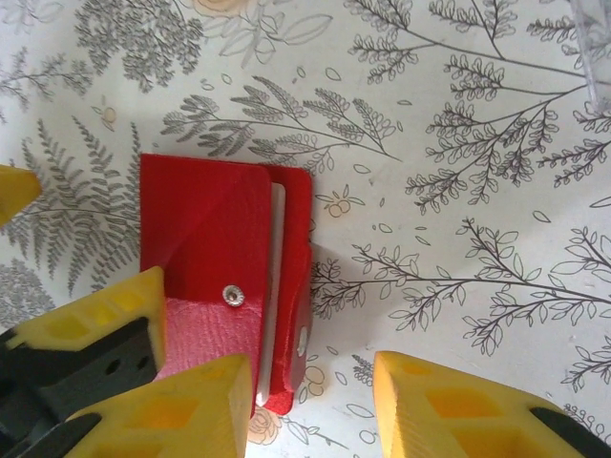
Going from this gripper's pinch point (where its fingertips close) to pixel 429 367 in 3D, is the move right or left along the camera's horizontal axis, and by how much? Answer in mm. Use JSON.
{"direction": "right", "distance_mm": 25}

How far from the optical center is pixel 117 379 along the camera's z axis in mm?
128

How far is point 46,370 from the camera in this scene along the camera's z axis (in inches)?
4.11

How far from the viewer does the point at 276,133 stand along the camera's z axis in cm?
15.1

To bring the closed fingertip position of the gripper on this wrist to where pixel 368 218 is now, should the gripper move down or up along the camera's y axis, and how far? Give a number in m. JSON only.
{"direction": "up", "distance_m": 0.039}

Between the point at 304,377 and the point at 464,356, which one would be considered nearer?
the point at 464,356

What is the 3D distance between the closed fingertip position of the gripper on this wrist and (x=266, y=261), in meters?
0.06

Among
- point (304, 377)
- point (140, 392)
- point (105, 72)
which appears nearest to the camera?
point (140, 392)

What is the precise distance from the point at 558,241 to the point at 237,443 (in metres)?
0.11

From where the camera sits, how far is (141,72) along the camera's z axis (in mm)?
175

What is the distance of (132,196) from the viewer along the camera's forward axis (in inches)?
7.38

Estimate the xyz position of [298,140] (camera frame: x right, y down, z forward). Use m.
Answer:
(-0.004, -0.035, 0.148)

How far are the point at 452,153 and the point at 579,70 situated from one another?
0.137 feet

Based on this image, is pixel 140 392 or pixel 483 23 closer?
pixel 140 392

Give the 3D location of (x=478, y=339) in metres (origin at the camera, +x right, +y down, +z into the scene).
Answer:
(0.060, 0.039, 0.130)

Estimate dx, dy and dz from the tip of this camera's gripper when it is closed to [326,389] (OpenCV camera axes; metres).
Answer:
(0.007, 0.032, 0.063)

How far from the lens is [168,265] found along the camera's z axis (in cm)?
16.5

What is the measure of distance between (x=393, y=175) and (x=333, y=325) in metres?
0.07

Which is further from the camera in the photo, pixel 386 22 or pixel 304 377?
pixel 304 377

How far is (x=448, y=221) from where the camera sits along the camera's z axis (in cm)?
12.9

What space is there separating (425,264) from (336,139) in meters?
0.06

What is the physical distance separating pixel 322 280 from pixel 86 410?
0.10m

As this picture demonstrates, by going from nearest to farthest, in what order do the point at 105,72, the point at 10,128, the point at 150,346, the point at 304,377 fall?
the point at 150,346
the point at 304,377
the point at 105,72
the point at 10,128

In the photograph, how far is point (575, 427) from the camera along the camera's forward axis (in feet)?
0.19

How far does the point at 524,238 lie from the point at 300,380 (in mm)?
100

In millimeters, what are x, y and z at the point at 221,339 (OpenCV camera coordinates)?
(-37, 47, 157)

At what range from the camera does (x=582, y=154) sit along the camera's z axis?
0.11m
